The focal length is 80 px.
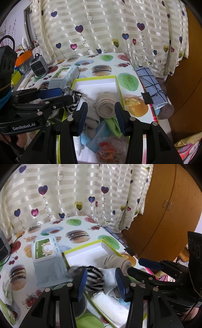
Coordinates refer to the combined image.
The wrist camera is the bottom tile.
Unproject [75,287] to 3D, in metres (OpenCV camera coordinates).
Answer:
(-0.028, 0.041, 0.074)

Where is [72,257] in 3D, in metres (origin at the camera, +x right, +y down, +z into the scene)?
(-0.093, 0.024, 0.239)

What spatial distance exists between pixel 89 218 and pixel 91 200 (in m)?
0.129

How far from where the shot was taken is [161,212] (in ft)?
1.807

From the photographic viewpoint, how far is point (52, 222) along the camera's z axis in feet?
1.238

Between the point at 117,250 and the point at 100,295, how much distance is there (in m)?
0.208

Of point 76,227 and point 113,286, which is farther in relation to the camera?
point 76,227

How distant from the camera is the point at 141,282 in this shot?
0.343 feet

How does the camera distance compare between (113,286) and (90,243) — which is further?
(90,243)

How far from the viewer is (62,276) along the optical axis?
0.155 m

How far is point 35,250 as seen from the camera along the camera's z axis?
14.7 cm

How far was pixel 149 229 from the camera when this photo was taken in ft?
2.431

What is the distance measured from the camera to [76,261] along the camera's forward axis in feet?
0.760

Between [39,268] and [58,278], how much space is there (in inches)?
2.01

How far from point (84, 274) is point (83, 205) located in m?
0.521

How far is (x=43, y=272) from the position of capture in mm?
132

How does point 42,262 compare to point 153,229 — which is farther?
point 153,229
